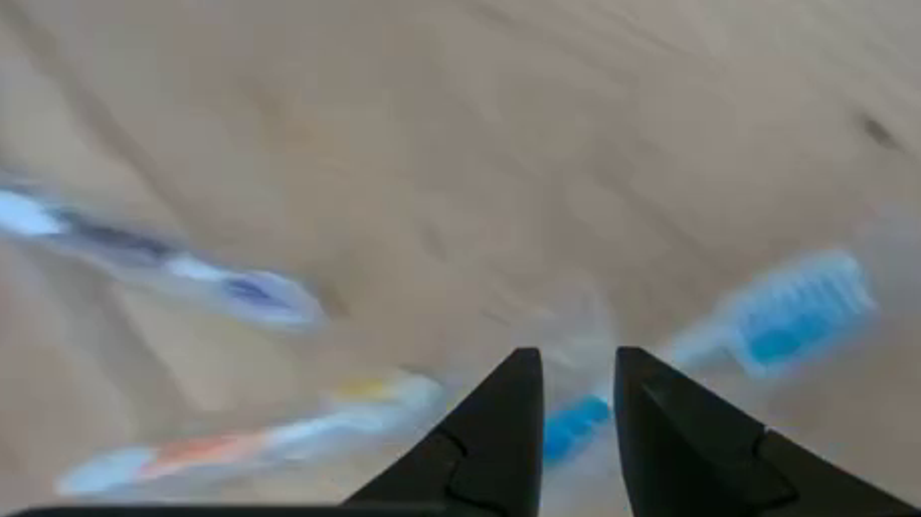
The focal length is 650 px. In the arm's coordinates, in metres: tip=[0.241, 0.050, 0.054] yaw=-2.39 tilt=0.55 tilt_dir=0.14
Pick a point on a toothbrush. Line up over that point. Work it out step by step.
Toothbrush: at (777, 324)
Going straight down, the gripper lands at: (661, 324)
Error right in the picture ≈ 0.027 m
Error up in the picture ≈ 0.002 m
Picture right, in the arm's axes = (cos(yaw), sin(yaw)) = (cos(-2.39), sin(-2.39)) = (-0.731, -0.683)
Picture up, in the arm's axes = (-sin(yaw), cos(yaw)) = (0.683, -0.731)
Move = error right × picture right + error up × picture up = 0.027 × (-0.731, -0.683) + 0.002 × (0.683, -0.731) = (-0.018, -0.020) m
Target = tip + move = (0.241, 0.050) + (-0.018, -0.020) = (0.223, 0.030) m
Length of the move = √((-0.018)² + (-0.020)²) = 0.027 m
Lined up already (within 0.02 m)? 0.027 ≥ 0.02, so no
